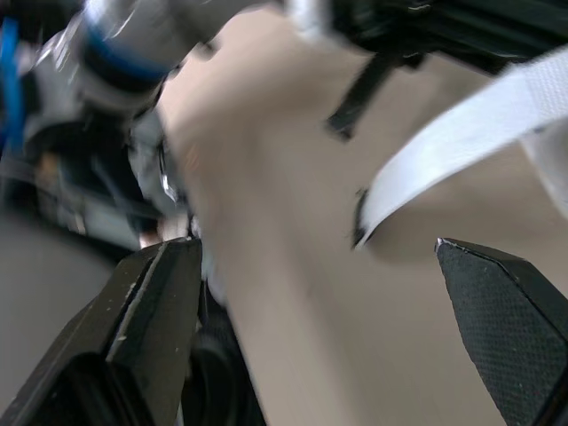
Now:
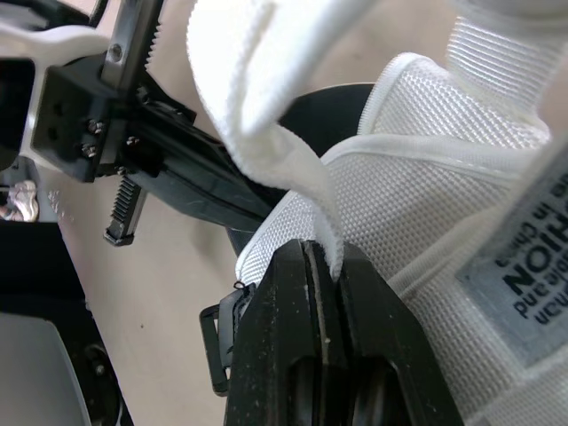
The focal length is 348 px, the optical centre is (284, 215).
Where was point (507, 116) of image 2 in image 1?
out of view
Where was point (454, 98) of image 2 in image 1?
out of view
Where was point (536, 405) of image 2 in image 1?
out of view
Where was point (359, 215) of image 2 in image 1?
out of view
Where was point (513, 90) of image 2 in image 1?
out of view
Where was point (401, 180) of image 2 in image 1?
out of view
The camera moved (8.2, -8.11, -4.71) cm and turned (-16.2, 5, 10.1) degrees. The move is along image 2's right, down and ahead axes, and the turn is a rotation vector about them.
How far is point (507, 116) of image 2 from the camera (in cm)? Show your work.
In image 1: out of view, so can't triangulate
Depth ≈ 8.7 cm
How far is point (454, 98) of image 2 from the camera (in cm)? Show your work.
In image 1: out of view, so can't triangulate
Depth ≈ 9.4 cm
